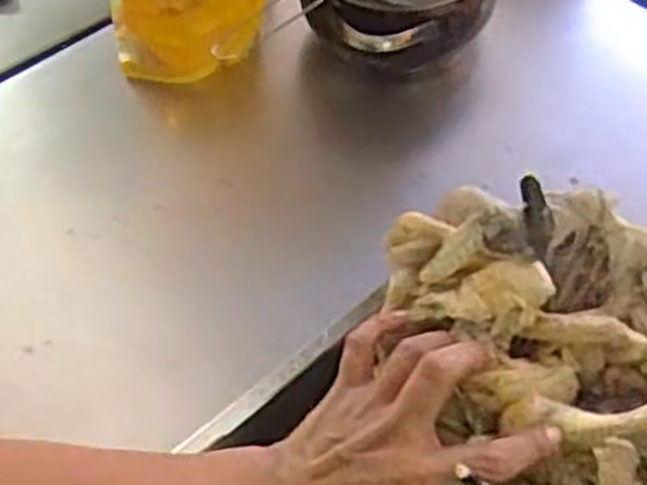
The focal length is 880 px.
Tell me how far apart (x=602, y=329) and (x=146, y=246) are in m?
0.349

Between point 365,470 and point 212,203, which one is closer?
point 365,470

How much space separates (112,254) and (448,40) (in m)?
0.336

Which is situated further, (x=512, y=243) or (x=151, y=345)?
(x=151, y=345)

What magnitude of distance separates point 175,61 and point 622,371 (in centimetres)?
46.6

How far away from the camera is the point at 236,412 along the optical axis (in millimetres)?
539

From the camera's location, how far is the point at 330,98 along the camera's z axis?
78.6cm

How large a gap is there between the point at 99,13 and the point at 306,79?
0.715ft

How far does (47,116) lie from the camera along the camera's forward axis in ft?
2.526

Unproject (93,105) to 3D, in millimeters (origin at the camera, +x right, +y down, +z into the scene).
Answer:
(-209, -124, 776)

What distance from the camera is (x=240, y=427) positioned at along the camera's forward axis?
21.07 inches

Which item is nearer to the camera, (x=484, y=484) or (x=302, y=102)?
(x=484, y=484)

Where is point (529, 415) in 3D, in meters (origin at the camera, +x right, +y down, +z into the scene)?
(0.109, 0.092, 0.502)

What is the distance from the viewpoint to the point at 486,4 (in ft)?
2.550

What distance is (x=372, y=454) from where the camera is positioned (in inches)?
19.21

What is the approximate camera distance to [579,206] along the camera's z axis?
563 millimetres

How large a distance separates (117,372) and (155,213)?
15.2 cm

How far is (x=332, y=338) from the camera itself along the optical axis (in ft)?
1.863

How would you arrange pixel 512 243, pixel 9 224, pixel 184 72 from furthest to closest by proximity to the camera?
pixel 184 72 → pixel 9 224 → pixel 512 243

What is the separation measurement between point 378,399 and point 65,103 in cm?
43.5

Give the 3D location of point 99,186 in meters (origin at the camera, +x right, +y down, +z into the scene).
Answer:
(-0.191, -0.047, 0.736)

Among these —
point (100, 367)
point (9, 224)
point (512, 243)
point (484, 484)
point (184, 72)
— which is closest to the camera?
point (484, 484)

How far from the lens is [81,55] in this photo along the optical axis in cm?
80.2
